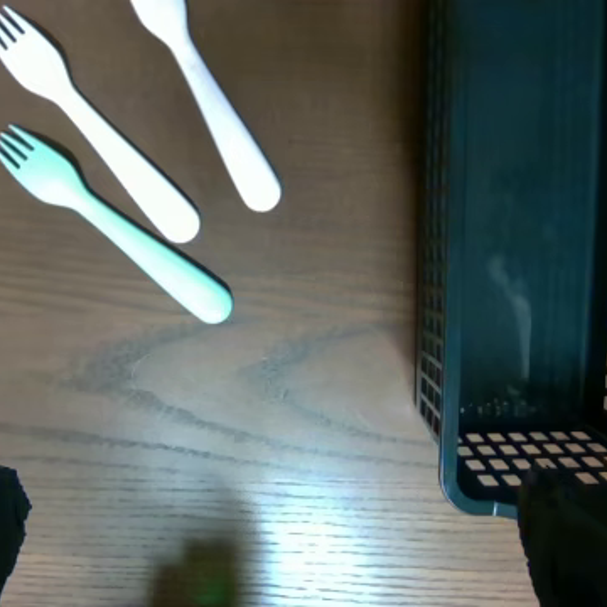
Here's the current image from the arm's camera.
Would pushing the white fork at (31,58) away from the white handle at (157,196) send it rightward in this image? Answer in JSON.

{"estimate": "no"}

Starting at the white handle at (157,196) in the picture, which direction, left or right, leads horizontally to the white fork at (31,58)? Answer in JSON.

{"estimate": "left"}

